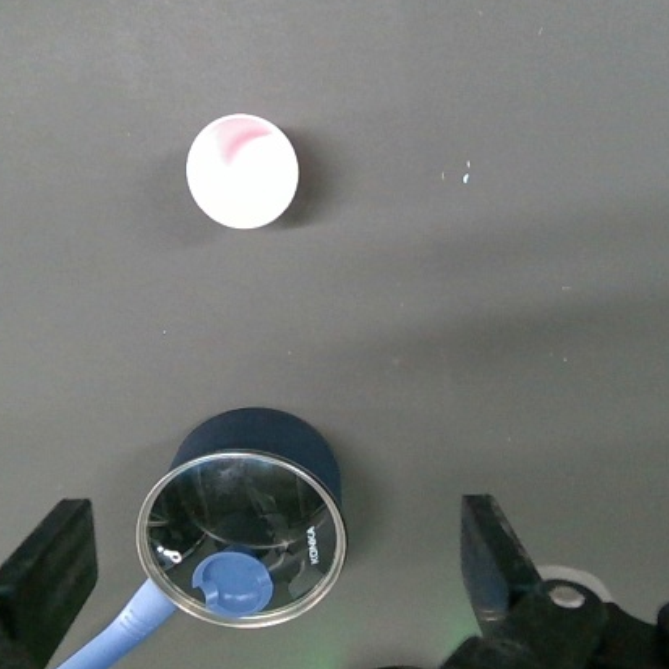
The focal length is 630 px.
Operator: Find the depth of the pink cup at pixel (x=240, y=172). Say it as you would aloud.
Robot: forty-six centimetres
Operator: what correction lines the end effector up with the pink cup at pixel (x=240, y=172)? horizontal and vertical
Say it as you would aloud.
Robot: five centimetres to the left / thirteen centimetres up
